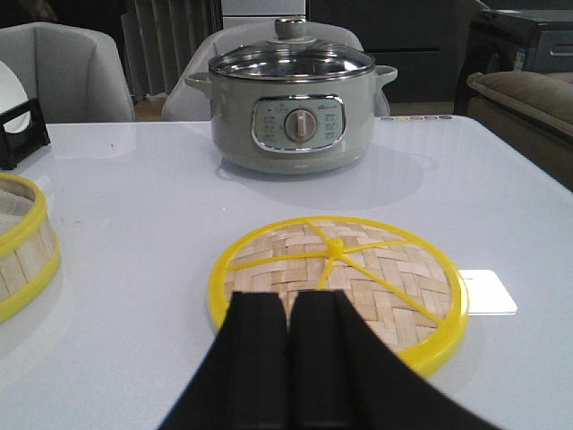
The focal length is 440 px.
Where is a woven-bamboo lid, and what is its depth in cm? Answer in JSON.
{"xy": [400, 282], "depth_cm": 35.7}
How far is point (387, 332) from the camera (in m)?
0.315
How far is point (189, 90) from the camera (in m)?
0.917
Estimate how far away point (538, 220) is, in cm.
50.2
